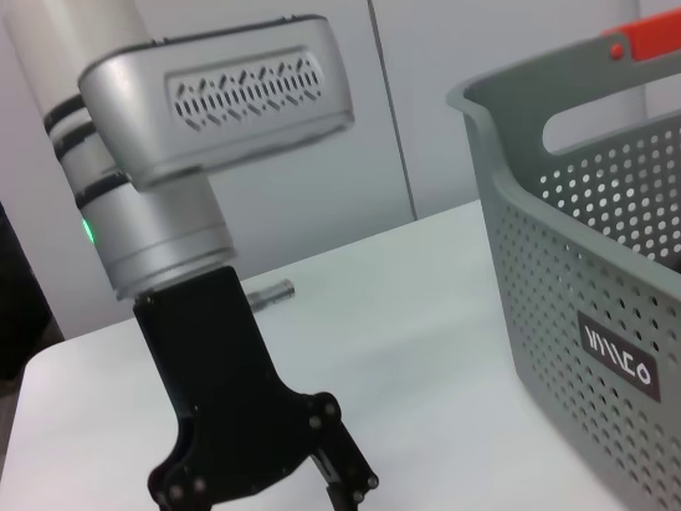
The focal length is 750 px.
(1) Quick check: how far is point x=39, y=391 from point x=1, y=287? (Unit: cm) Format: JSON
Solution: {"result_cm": 164.1}
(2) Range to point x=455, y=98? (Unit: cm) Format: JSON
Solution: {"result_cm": 41.6}
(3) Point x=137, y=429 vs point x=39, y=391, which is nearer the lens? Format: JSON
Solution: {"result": "point x=137, y=429"}
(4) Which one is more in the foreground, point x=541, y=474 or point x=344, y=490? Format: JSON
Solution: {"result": "point x=344, y=490"}
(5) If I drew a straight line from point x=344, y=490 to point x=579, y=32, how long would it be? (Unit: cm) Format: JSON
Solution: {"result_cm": 59.0}
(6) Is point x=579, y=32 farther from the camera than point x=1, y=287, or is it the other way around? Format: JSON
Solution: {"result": "point x=1, y=287"}
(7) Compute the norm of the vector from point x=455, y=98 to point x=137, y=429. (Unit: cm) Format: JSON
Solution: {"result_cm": 32.9}
